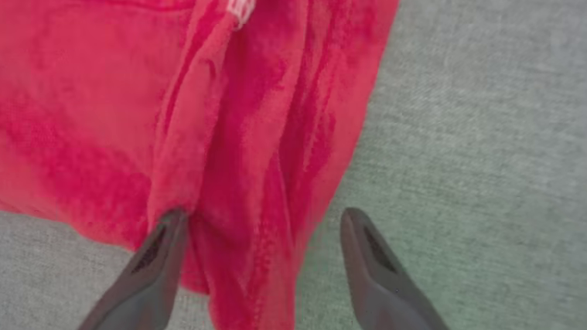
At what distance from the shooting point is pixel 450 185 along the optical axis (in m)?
0.12

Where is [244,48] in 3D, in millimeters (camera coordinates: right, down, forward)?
(-14, -33, 108)

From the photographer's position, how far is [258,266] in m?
0.11

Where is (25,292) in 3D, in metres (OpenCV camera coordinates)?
(-0.104, 0.050, 0.139)

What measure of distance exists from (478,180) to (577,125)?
0.03m

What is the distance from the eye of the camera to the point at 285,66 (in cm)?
10.6

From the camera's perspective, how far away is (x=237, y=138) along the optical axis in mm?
107

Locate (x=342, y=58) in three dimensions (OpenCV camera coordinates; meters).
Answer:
(0.014, -0.030, 0.110)

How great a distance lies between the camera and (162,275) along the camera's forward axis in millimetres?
80

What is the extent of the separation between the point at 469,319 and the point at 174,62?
117mm

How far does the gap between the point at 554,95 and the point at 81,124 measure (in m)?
0.14

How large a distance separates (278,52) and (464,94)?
0.183ft

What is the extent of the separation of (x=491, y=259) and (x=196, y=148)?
91 millimetres

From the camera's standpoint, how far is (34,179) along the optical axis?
121 millimetres

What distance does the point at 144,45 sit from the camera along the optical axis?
0.372ft

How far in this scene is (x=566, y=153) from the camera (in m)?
0.12

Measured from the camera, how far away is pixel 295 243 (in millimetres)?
115
